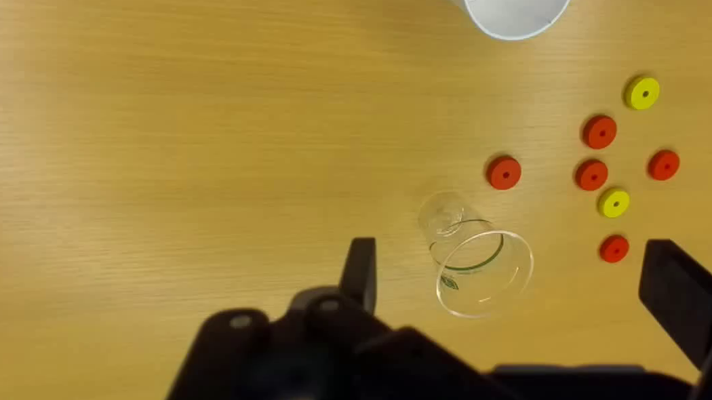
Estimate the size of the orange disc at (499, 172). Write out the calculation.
True span ≈ 3.7 cm
Edges: (487, 172), (521, 172)
Span in the image = 521 - 487 = 34 px
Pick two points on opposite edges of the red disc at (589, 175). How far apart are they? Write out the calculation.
True span ≈ 3.6 cm
Edges: (579, 186), (603, 163)
Span in the image = sqrt((603 - 579)^2 + (186 - 163)^2) = 33 px
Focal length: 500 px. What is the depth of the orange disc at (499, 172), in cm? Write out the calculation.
Distance from the camera = focal length * true span / span in the image = 500 * 3.7 / 34 = 54.4 cm
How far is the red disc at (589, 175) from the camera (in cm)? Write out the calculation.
Distance from the camera = focal length * true span / span in the image = 500 * 3.6 / 33 = 54.5 cm
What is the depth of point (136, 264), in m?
0.455
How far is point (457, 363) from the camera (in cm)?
9.0
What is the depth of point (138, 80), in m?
0.393
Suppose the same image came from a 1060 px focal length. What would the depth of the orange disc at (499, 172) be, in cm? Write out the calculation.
Distance from the camera = focal length * true span / span in the image = 1060 * 3.7 / 34 = 115.4 cm
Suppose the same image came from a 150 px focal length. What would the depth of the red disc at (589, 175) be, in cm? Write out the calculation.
Distance from the camera = focal length * true span / span in the image = 150 * 3.6 / 33 = 16.4 cm
